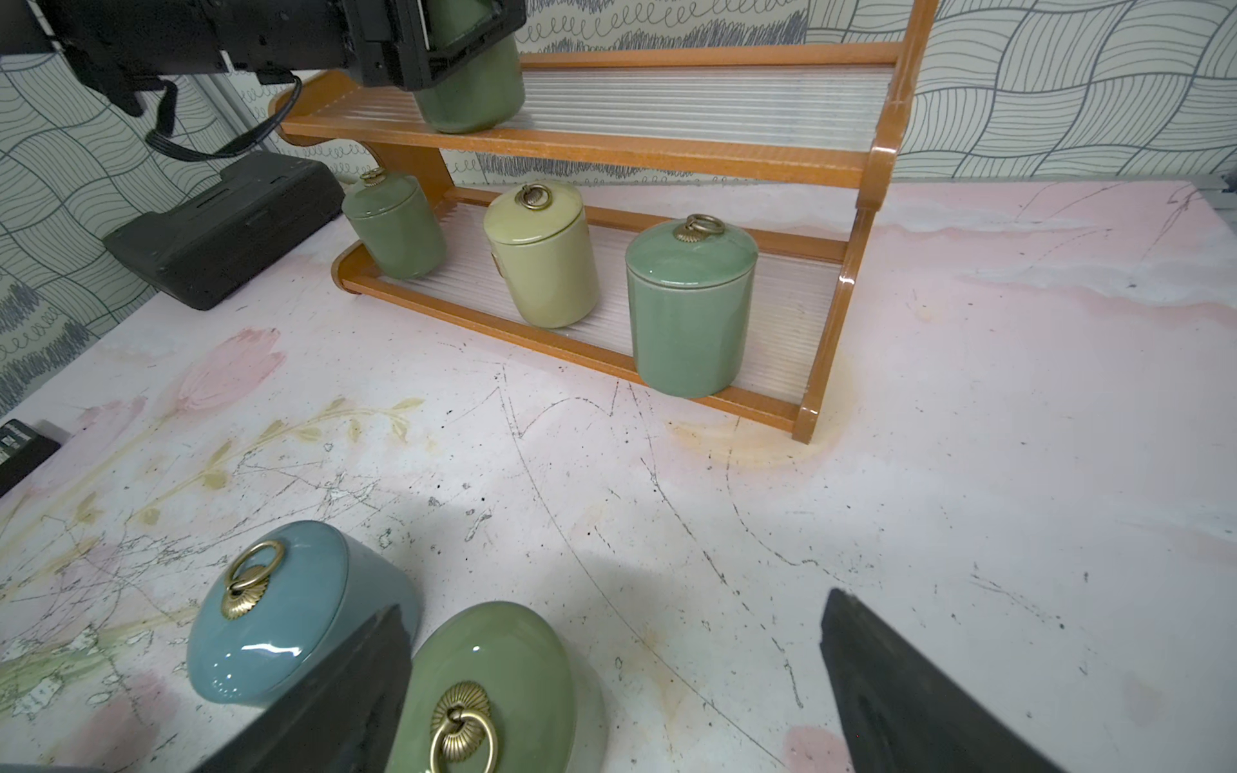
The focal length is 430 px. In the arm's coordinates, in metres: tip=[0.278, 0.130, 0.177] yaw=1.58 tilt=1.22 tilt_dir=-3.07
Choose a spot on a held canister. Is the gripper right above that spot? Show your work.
Held canister: at (469, 100)
Where the gripper would land: (664, 727)
Offset right in the image ≈ -0.092 m
Offset up in the image ≈ 0.282 m
Image right, in the arm's axes = (cos(yaw), sin(yaw)) = (cos(1.58), sin(1.58)) = (-0.009, 1.000)
Image up, in the arm's axes = (-sin(yaw), cos(yaw)) = (-1.000, -0.009)
Move = offset right * image right + offset up * image up = -0.092 * (-0.009, 1.000) + 0.282 * (-1.000, -0.009) = (-0.281, -0.095) m
New position = tip + move = (0.278, 0.130) + (-0.281, -0.095) = (-0.003, 0.035) m
Distance to move = sqrt((-0.281)^2 + (-0.095)^2) = 0.297 m
Lined up (within 0.02 m)? 0.297 >= 0.02, so no
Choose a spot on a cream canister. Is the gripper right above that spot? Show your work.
Cream canister: at (542, 258)
Where the gripper would land: (664, 727)
Offset right in the image ≈ -0.067 m
Offset up in the image ≈ 0.253 m
Image right, in the arm's axes = (cos(yaw), sin(yaw)) = (cos(1.58), sin(1.58)) = (-0.009, 1.000)
Image up, in the arm's axes = (-sin(yaw), cos(yaw)) = (-1.000, -0.009)
Move = offset right * image right + offset up * image up = -0.067 * (-0.009, 1.000) + 0.253 * (-1.000, -0.009) = (-0.252, -0.069) m
New position = tip + move = (0.278, 0.130) + (-0.252, -0.069) = (0.026, 0.061) m
Distance to move = sqrt((-0.252)^2 + (-0.069)^2) = 0.261 m
Lined up (within 0.02 m)? 0.261 >= 0.02, so no
